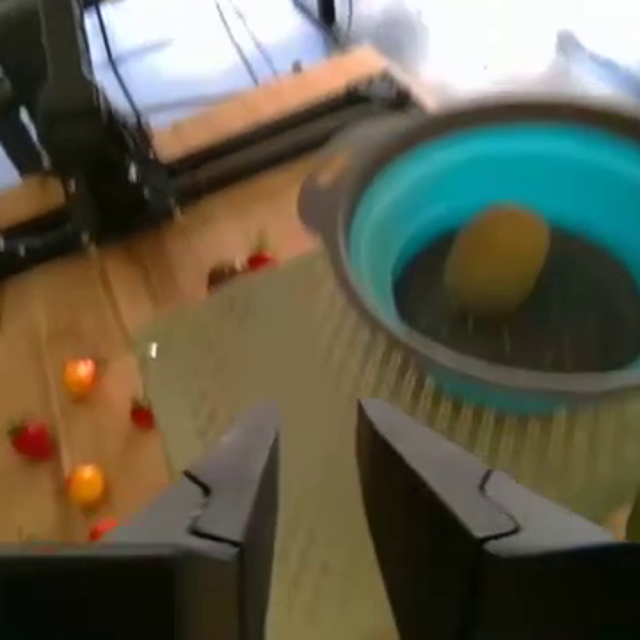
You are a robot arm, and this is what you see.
Is the breadth of the brownish fruit at column 496, row 258 smaller than 3cm?
No
